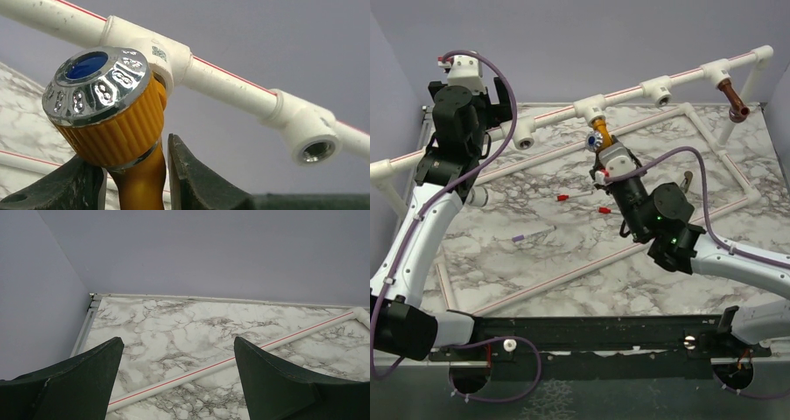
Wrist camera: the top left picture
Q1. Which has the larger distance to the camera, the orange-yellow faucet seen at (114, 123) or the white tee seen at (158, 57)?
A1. the white tee

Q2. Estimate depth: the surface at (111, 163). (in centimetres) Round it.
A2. 10 centimetres

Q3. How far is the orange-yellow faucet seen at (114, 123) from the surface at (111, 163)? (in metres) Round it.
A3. 0.02 metres

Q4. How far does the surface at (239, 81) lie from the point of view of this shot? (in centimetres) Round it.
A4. 23 centimetres

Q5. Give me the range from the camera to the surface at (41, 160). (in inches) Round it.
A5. 20 inches

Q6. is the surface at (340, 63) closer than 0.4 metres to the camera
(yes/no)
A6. no

